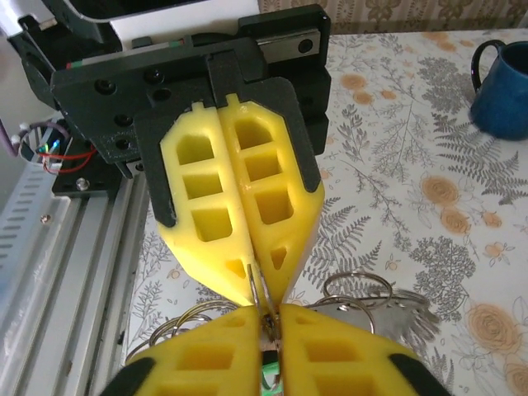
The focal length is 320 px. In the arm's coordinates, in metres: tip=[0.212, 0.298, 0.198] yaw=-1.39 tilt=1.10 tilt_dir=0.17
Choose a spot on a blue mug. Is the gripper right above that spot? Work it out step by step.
Blue mug: pixel (499, 107)
Going straight down, the gripper lands: below the picture
Error right in the picture ≈ 0.283 m
Error up in the picture ≈ 0.285 m
Picture right, in the arm's axes = (cos(yaw), sin(yaw)) = (cos(-1.39), sin(-1.39)) = (0.180, -0.984)
Picture up, in the arm's axes = (-sin(yaw), cos(yaw)) = (0.984, 0.180)
Move = error right × picture right + error up × picture up = 0.283 × (0.180, -0.984) + 0.285 × (0.984, 0.180) = (0.331, -0.227) m
New position = tip + move = (0.212, 0.298) + (0.331, -0.227) = (0.543, 0.071) m
Distance to move = √(0.331² + (-0.227)²) = 0.401 m
Lined up (within 0.02 m)? 0.401 ≥ 0.02, so no
